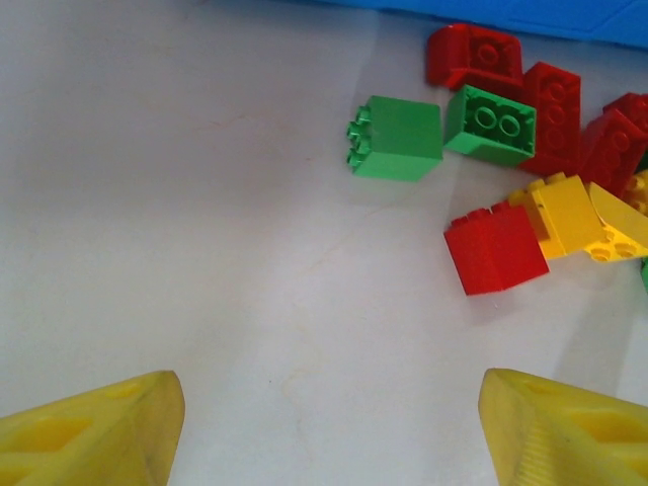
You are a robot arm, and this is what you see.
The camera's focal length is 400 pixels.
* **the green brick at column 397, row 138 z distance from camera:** 19.7 centimetres
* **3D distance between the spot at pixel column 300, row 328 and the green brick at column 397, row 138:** 10.6 centimetres
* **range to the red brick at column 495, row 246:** 19.8 centimetres
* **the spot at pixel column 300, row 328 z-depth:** 19.8 centimetres
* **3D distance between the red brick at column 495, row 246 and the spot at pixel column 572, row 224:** 5.1 centimetres
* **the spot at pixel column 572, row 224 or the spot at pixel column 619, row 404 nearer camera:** The spot at pixel column 619, row 404
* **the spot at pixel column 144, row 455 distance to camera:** 7.7 centimetres
